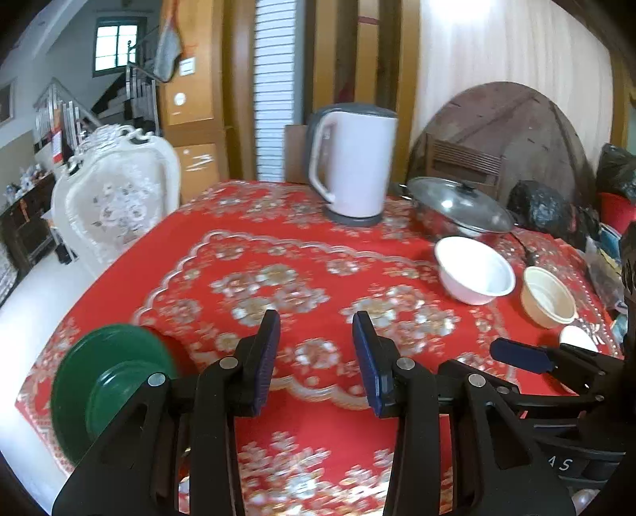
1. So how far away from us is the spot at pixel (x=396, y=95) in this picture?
I'd estimate 78.5 cm.
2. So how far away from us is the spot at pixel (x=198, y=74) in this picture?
I'd estimate 75.2 cm.
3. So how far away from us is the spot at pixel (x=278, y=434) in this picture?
I'd estimate 19.3 cm.
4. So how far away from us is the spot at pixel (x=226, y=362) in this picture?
I'd estimate 7.7 cm.
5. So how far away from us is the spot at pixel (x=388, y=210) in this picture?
I'd estimate 57.2 cm.
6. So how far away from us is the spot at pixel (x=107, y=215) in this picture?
I'd estimate 56.4 cm.
